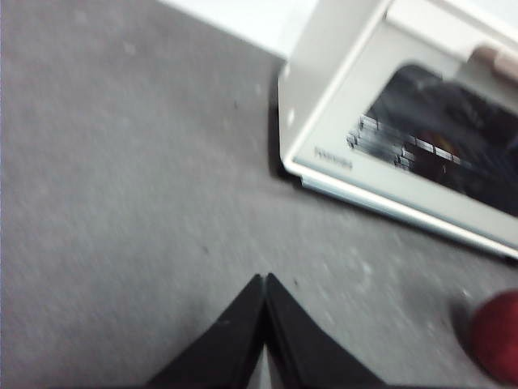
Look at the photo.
Q1. How do I get my jaws over to the apple at column 498, row 335? Need all three directions. Use centimetres.
A1. Right by 18.3 cm, down by 13.5 cm and forward by 12.9 cm

